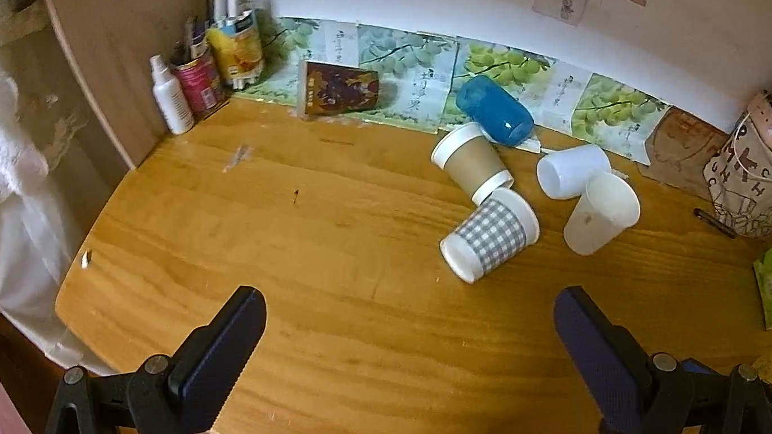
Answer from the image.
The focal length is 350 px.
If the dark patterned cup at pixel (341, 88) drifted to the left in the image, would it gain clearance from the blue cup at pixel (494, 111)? yes
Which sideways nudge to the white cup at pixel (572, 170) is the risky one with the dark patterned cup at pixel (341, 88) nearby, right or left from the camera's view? left
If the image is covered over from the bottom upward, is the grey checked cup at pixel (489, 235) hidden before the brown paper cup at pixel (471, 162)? yes
